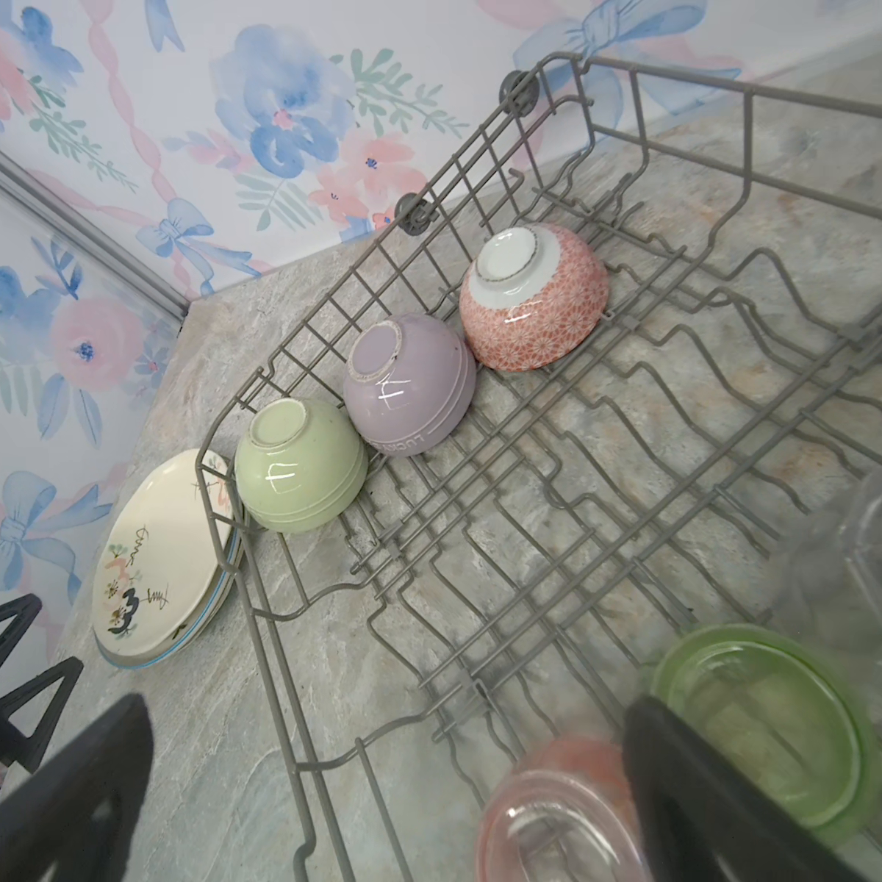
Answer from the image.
### Should the gripper be moved down or up in the picture so that it moves away from the pink tumbler?
up

### What should the robot do to move the green bowl at (298, 466) to where the dish rack at (560, 459) is? Give the distances along the camera's left/right, up/down and forward/back. (in inches) Use signs: + is right and down and forward.
[7.4, -0.2, -1.2]

### Image-frame direction for moving the pink tumbler into line with the gripper: left or right?
left

### Depth from the camera, the dish rack at (560, 459) as reference: is the pink tumbler farther or closer?
closer

